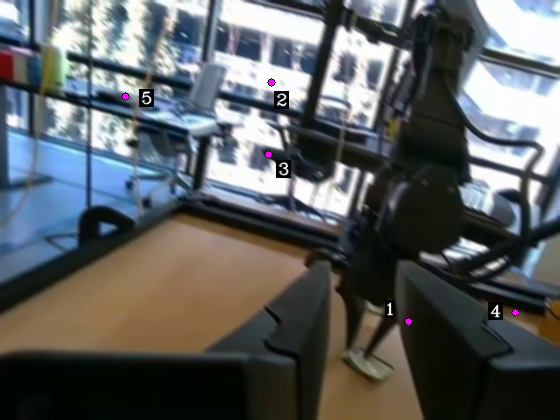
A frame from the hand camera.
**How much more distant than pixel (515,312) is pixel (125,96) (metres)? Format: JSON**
{"answer_m": 1.65}

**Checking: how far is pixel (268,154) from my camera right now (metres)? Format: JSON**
{"answer_m": 3.13}

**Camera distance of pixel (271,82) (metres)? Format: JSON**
{"answer_m": 3.24}

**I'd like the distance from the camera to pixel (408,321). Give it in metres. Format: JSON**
{"answer_m": 0.09}

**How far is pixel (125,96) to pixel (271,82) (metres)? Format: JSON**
{"answer_m": 1.34}

